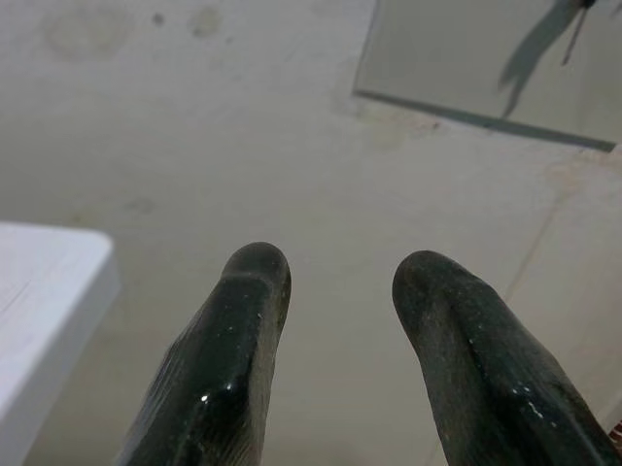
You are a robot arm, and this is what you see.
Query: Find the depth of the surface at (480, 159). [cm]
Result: 44 cm.
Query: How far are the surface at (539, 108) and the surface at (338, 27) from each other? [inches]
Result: 9 in.
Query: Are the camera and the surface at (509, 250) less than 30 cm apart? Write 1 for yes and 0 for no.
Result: 0
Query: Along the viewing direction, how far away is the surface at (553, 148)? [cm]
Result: 44 cm.
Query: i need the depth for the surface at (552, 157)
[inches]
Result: 18 in.
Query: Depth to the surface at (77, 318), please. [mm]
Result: 261 mm.
